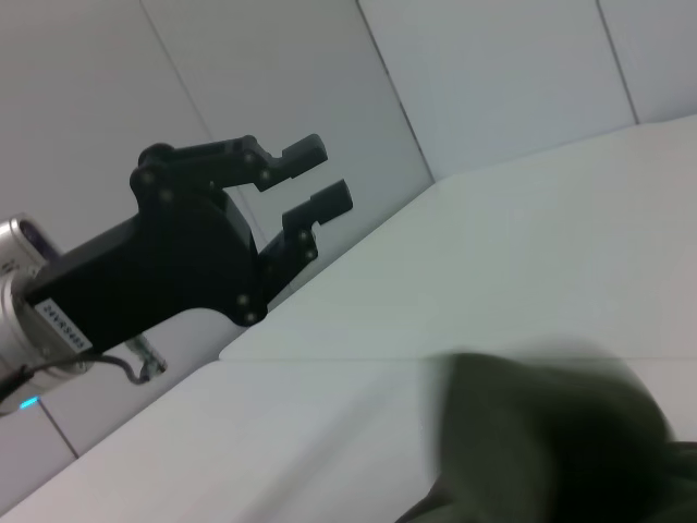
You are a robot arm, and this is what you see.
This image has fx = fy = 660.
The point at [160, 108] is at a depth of 922 mm.
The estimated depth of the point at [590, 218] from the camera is 737 mm.
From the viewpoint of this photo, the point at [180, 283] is 359 mm away.
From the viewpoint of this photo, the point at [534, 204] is 877 mm away.
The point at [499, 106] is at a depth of 1091 mm.
